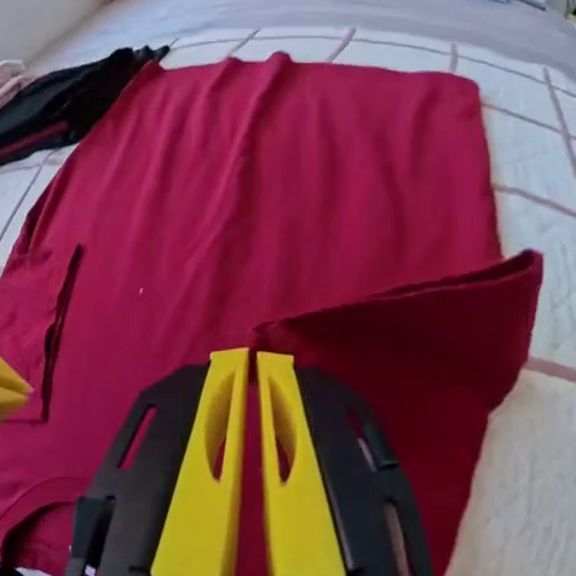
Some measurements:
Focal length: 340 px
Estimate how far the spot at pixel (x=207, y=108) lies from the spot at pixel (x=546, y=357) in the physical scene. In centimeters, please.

It comes to 48.8 cm.

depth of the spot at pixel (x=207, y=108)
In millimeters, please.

It's 448 mm away.

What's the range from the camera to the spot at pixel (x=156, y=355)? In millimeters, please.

Roughly 258 mm.

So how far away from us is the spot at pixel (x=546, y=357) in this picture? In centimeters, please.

Its depth is about 24.6 cm.

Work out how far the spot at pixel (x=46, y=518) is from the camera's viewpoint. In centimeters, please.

19.1 cm or so.

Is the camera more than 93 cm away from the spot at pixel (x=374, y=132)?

No

